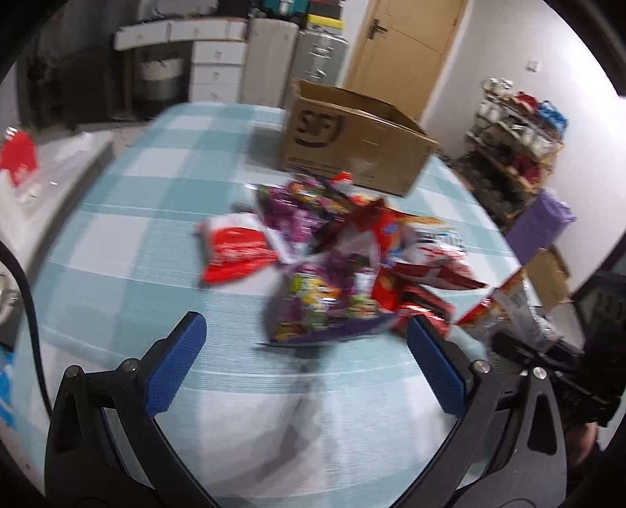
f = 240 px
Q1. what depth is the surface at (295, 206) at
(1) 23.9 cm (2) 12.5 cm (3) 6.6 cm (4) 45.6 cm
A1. 1

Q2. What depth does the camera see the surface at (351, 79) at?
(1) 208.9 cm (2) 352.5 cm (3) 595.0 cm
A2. 1

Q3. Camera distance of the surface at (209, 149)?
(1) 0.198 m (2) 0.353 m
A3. 2

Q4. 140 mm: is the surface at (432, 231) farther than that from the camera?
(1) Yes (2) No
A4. 1

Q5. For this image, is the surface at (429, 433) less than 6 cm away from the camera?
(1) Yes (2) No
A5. 2

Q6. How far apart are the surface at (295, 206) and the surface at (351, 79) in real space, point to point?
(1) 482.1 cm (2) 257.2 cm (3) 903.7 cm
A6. 2

